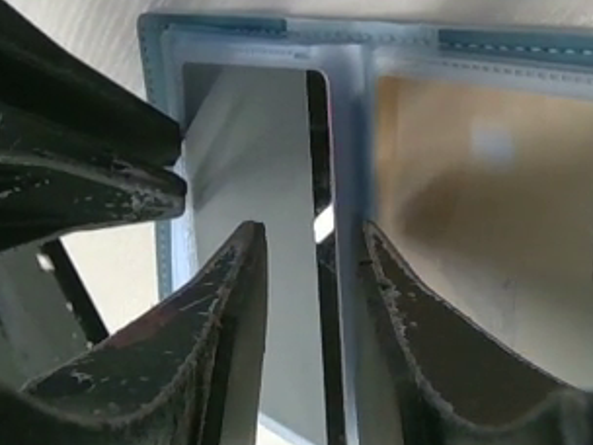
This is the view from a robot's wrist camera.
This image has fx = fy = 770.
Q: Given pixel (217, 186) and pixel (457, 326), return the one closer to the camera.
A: Pixel (457, 326).
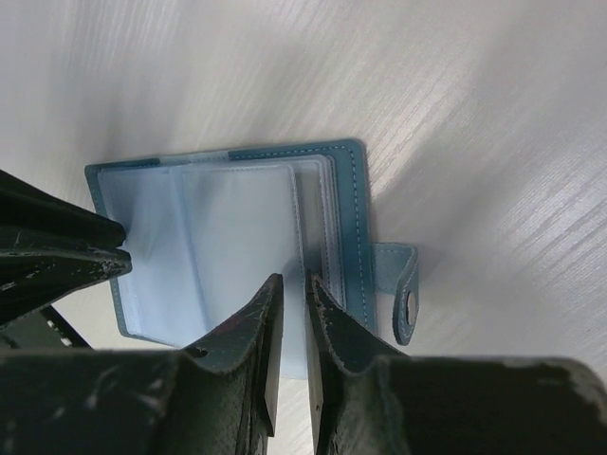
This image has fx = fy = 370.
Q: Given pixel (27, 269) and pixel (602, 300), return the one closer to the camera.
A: Pixel (602, 300).
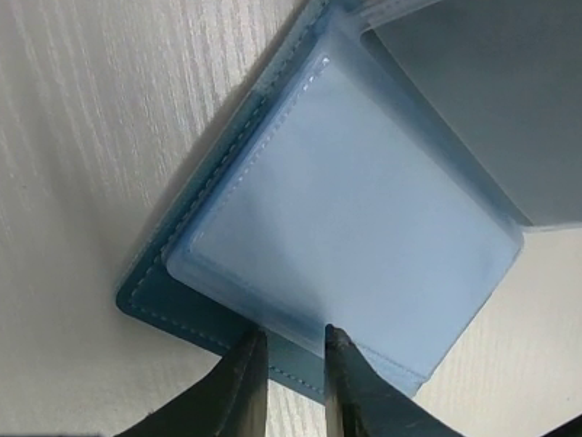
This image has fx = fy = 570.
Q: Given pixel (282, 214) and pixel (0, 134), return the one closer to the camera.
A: Pixel (0, 134).
